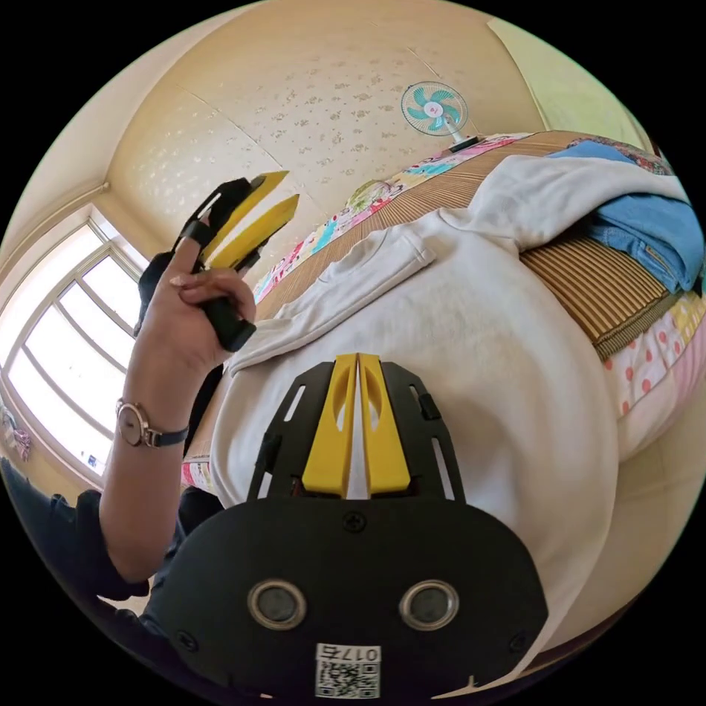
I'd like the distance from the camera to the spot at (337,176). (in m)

about 1.363 m

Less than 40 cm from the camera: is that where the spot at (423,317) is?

yes

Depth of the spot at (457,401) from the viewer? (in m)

about 0.143 m

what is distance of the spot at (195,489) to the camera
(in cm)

about 44.3 cm

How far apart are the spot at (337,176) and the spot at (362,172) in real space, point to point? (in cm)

about 20.7 cm

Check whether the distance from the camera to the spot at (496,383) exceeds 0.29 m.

no

